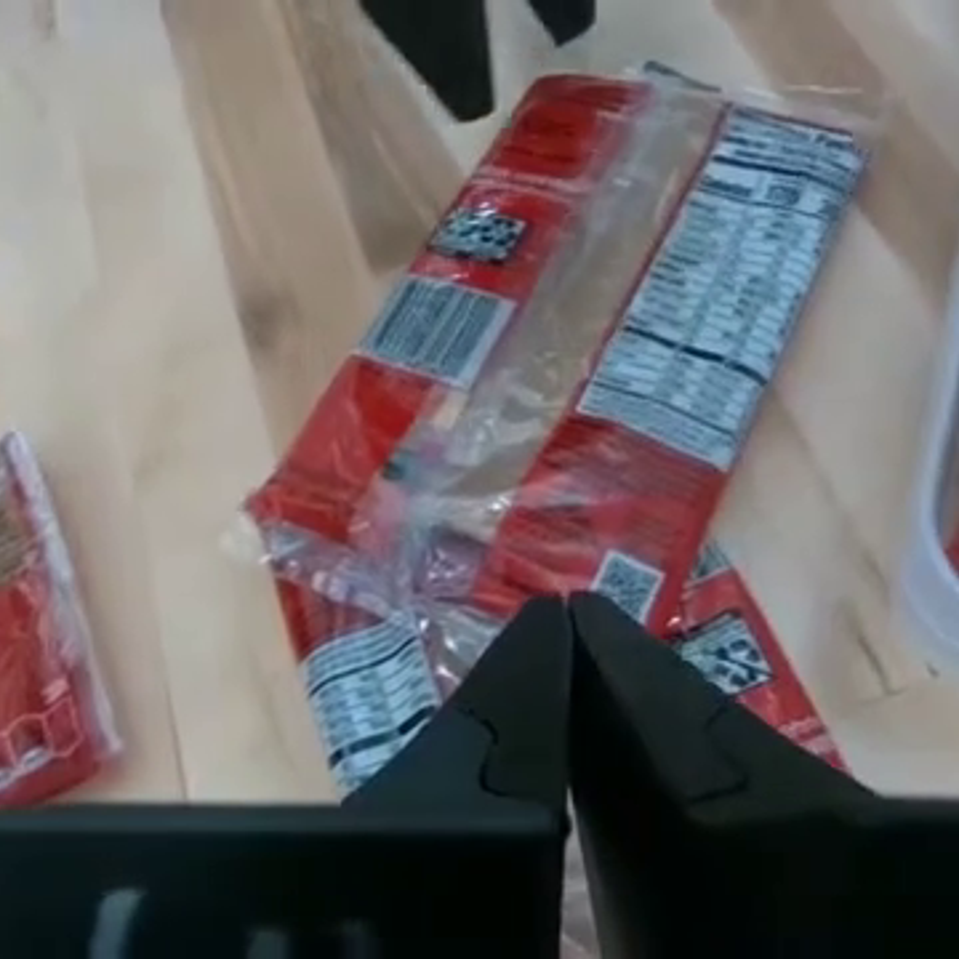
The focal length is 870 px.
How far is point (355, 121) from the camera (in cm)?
28.6
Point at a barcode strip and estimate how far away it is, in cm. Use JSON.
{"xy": [443, 320], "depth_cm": 21.7}
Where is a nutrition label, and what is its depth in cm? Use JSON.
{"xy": [696, 344], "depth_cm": 20.1}
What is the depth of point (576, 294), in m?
0.212
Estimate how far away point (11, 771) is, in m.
0.208
